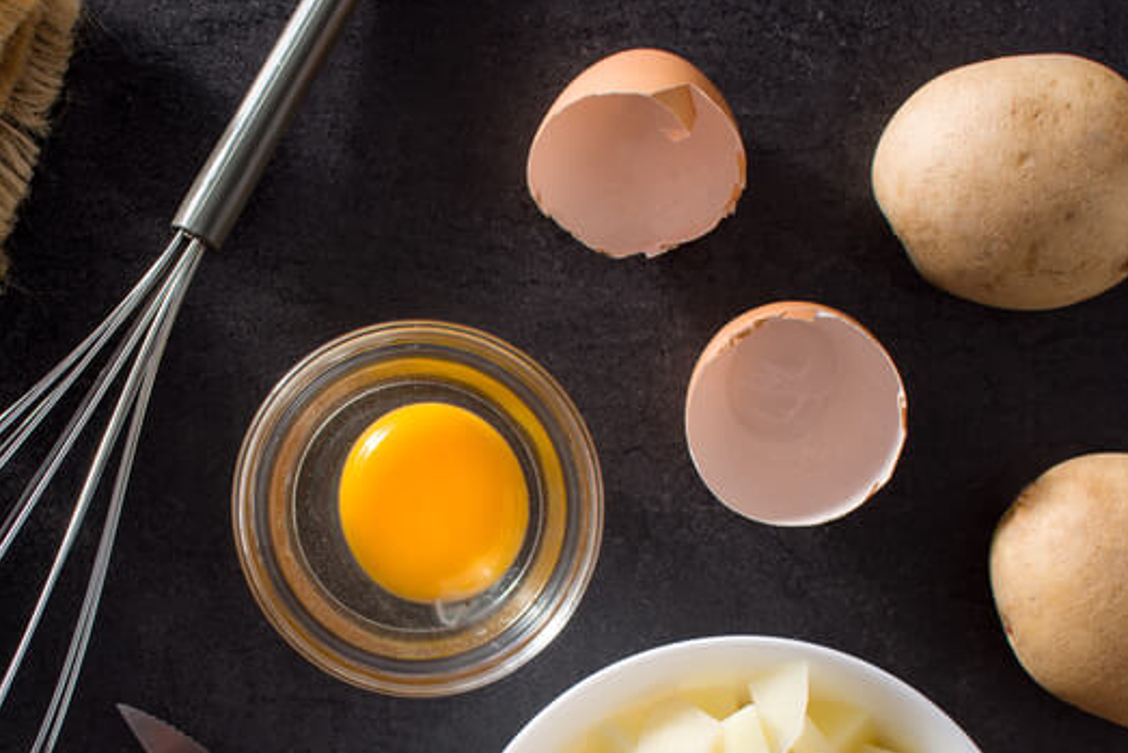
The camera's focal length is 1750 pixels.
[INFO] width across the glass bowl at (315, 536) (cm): 8.4
